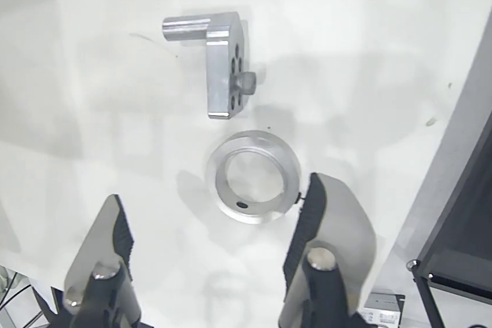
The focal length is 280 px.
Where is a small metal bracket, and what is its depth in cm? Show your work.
Position in the image: (230, 82)
Opposite edges: (198, 15), (227, 118)
Span in the image = sqrt((227 - 198)**2 + (118 - 15)**2) = 107 px
Real span ~ 4.5 cm
Depth = focal length * real span / span in the image = 280 * 4.5 / 107 = 11.8 cm
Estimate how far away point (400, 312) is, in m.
0.735
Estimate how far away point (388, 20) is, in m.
0.105
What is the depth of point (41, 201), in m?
0.227
